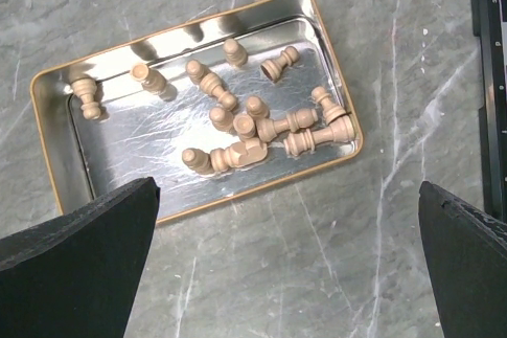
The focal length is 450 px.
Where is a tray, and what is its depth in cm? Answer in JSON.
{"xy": [122, 147], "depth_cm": 32.6}
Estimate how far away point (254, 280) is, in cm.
31.4
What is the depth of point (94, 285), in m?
0.106
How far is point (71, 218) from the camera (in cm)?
10.5
